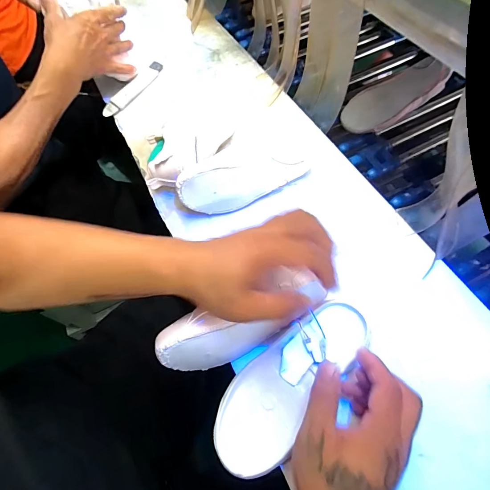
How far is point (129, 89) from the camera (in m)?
0.616
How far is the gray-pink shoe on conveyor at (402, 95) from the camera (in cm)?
58.8
